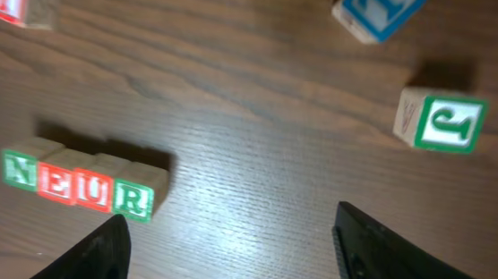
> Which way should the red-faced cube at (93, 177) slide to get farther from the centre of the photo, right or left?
left
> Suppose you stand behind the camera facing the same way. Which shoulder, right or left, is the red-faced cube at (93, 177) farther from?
right
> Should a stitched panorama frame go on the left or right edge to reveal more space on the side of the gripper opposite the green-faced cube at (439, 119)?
left
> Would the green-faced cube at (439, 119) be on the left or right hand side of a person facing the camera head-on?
left
